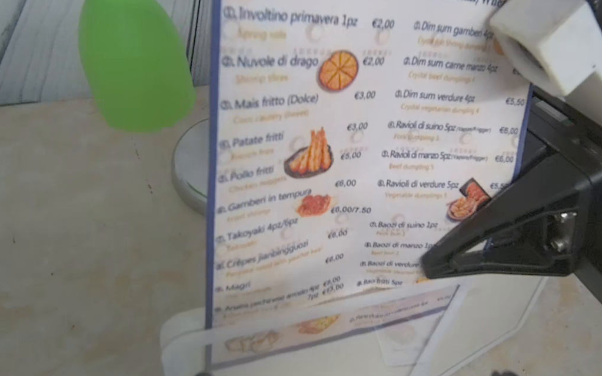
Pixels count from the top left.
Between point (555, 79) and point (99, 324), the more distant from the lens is point (99, 324).
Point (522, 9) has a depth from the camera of 11.7 centimetres.
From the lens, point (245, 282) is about 15.8 centimetres away.
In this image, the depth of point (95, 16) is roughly 29.5 centimetres.
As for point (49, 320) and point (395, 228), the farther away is point (49, 320).
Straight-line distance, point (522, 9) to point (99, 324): 39.3 centimetres.
